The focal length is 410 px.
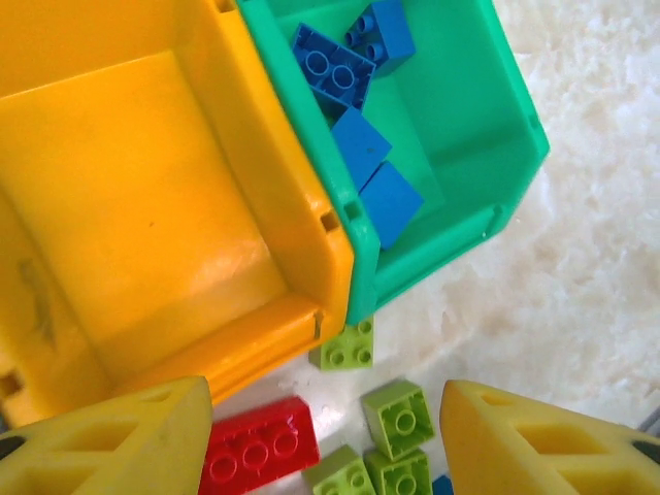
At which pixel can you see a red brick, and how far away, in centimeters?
(258, 443), 20.2 centimeters

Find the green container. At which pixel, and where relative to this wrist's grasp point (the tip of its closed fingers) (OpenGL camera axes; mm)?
[454,134], offset (76, 102, -143)

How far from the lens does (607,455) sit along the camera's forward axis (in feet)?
0.198

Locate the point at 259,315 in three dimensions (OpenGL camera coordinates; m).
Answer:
(-0.033, -0.033, -0.209)

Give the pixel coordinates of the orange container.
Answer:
(155, 206)

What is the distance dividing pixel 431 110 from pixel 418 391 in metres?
0.166

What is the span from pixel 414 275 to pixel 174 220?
130mm

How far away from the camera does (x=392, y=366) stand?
25.4 centimetres

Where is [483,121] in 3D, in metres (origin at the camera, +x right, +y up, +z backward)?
(0.086, 0.069, -0.216)

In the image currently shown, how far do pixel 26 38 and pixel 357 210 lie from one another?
0.146m

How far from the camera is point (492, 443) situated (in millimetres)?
67

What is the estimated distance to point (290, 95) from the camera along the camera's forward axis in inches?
5.95

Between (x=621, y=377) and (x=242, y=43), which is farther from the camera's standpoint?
(x=621, y=377)

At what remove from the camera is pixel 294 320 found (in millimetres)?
185

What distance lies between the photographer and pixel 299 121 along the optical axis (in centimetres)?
15.2

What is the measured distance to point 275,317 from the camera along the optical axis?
0.645ft

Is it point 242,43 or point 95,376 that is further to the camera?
point 95,376

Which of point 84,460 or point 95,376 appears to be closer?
point 84,460

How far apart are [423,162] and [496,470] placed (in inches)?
8.75

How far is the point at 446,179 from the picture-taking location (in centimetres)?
26.0
